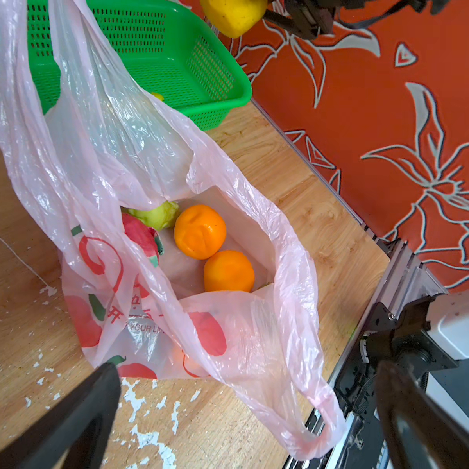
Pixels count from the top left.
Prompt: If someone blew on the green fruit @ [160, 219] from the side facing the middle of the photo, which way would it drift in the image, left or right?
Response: left

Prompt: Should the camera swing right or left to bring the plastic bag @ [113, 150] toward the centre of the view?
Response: left

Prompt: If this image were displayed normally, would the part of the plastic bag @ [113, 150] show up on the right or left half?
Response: left

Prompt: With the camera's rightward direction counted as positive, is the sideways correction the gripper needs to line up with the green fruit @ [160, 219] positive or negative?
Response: negative

